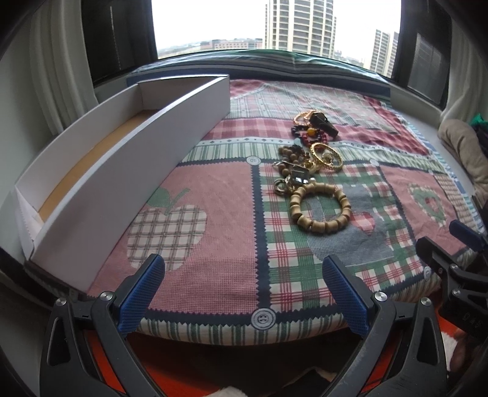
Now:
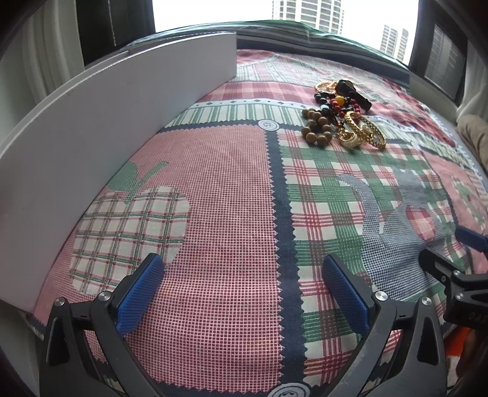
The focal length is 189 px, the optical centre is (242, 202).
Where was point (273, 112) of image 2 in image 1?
[257, 149]
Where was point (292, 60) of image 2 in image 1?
[278, 89]
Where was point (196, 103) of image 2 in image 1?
[202, 141]
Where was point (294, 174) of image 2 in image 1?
[267, 195]
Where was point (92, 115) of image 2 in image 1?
[139, 159]
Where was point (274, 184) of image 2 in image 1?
[254, 202]
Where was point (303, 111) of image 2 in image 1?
[279, 149]
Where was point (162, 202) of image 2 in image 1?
[189, 213]
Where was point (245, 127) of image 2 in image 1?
[238, 163]
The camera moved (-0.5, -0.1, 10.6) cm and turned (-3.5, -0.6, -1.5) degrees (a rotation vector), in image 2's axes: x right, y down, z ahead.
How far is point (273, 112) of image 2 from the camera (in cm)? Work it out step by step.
Same point in image 1: (257, 149)
Lens distortion: too large to triangulate
Estimated depth ~ 21.7 cm
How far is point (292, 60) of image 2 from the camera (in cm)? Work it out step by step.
Same point in image 1: (278, 89)
Lens distortion: too large to triangulate
Estimated depth ~ 41.8 cm
